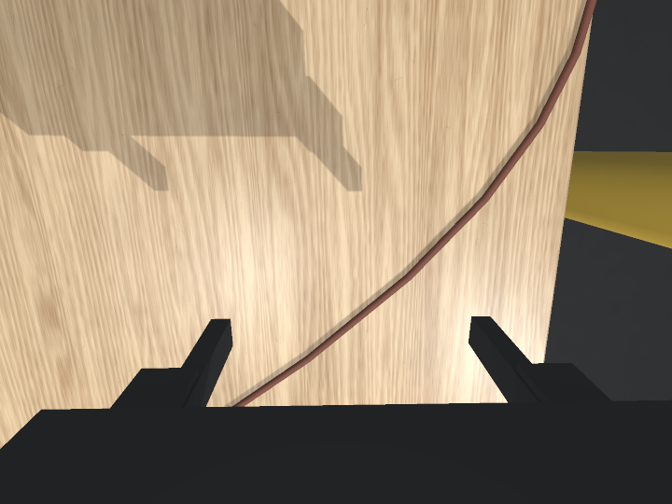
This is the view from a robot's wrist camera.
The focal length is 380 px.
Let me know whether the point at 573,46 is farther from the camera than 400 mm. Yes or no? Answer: No
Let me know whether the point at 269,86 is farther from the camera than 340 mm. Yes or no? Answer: No
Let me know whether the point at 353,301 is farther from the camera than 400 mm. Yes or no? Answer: No
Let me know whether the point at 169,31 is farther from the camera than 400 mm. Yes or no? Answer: No
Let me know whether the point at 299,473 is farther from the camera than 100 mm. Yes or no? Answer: No
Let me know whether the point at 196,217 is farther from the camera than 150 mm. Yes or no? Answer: Yes
